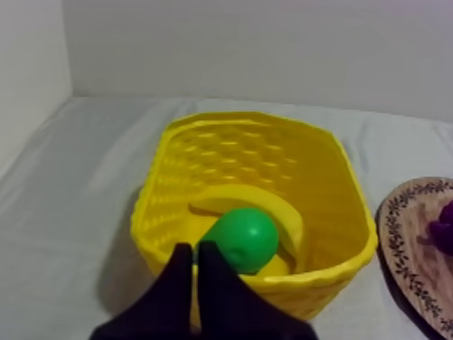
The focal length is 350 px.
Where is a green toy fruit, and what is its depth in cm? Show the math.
Position in the image: (242, 232)
Edge pixels: (220, 217), (270, 259)
Apparent size = sqrt((270 - 220)**2 + (259 - 217)**2) = 65 px
Physical size ~ 6.1 cm
Distance = focal length * physical size / apparent size = 350 * 6.1 / 65 = 32.8 cm
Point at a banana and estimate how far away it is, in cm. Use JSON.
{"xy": [223, 197], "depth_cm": 39.3}
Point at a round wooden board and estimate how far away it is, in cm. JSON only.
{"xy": [443, 282], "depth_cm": 28.7}
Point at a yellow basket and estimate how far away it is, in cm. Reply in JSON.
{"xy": [261, 150], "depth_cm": 40.3}
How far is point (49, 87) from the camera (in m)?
0.624
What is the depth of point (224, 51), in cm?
62.6
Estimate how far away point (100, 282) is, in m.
0.341
